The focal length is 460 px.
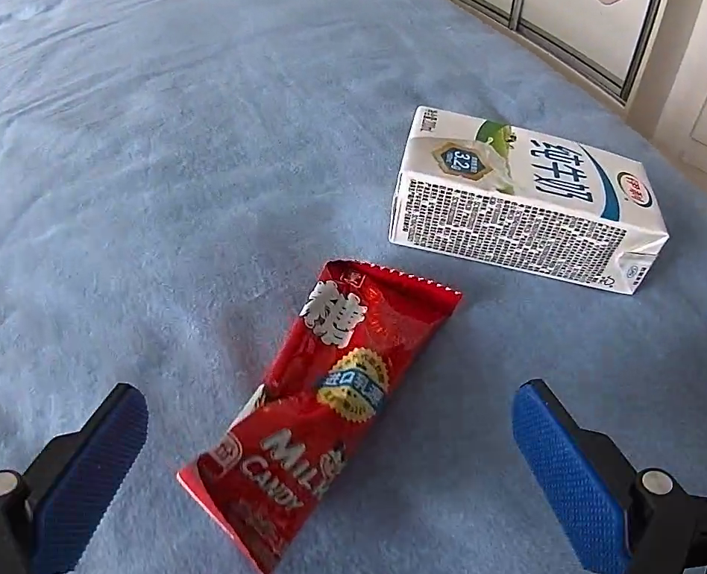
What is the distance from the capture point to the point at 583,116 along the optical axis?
0.930ft

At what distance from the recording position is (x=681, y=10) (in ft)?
2.91

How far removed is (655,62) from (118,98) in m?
1.41

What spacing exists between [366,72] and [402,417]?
0.24 m

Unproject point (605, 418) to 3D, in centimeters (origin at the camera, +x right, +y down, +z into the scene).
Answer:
(8.9, 4.7, 14.1)

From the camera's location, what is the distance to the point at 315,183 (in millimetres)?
211

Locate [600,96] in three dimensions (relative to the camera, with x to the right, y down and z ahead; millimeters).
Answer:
(797, -590, 1218)

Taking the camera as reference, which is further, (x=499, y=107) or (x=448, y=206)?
(x=499, y=107)

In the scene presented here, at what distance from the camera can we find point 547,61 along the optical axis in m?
1.36

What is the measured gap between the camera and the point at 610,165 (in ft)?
0.57

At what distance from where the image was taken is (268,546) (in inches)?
3.90

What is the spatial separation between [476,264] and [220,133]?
0.500 feet

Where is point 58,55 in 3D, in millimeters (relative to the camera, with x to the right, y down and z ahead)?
(-268, -208, 315)

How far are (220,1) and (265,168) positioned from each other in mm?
297

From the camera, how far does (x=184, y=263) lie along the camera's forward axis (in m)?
0.18

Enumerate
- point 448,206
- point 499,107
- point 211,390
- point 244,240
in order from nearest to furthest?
1. point 211,390
2. point 448,206
3. point 244,240
4. point 499,107

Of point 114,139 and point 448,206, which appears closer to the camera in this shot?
point 448,206

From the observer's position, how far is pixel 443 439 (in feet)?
0.45

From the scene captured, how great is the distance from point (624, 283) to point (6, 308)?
26.5 centimetres

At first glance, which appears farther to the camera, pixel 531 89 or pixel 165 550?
pixel 531 89

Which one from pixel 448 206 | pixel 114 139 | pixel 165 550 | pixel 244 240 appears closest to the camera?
pixel 165 550

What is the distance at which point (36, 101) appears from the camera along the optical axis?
0.27 meters
